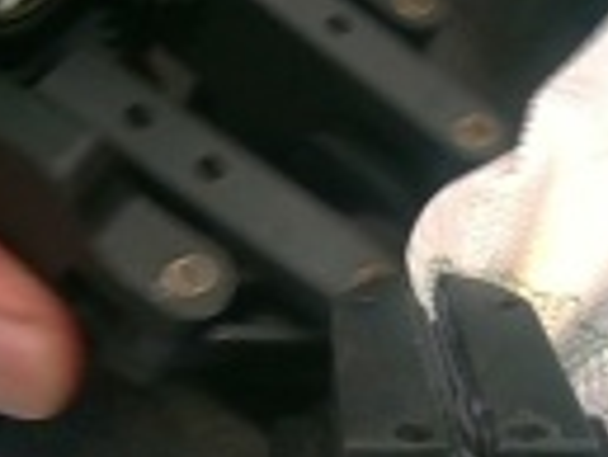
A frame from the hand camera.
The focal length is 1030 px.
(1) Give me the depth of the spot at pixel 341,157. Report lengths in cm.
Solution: 15.4 cm
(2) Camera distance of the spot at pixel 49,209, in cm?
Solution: 11.5 cm
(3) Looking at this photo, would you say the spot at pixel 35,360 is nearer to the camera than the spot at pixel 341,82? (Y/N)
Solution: Y
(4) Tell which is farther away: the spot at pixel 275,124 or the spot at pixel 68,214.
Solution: the spot at pixel 275,124
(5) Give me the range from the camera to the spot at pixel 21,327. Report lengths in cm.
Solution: 12.0 cm
